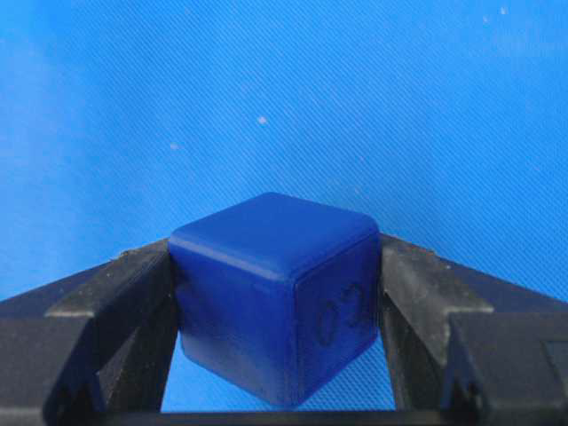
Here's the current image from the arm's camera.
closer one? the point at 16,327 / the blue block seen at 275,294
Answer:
the point at 16,327
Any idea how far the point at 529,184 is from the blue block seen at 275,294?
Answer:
113 millimeters
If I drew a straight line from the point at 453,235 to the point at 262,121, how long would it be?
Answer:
76 millimeters
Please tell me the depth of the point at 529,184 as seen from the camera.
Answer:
191 millimeters
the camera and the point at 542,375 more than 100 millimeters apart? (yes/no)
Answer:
no
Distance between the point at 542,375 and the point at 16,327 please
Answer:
73 millimeters
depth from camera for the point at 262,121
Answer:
202 millimeters
